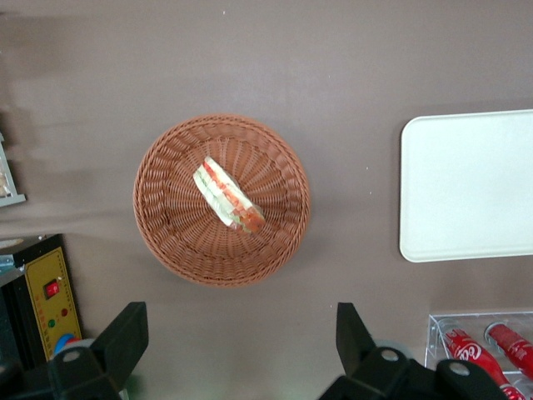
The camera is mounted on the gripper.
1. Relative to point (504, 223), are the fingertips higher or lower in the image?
Lower.
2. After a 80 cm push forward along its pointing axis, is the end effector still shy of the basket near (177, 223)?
No.
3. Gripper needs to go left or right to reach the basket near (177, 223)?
left
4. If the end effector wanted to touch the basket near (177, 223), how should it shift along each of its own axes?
15.0 cm to the left, 5.3 cm down and 42.0 cm forward.
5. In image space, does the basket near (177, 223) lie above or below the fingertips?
Above.
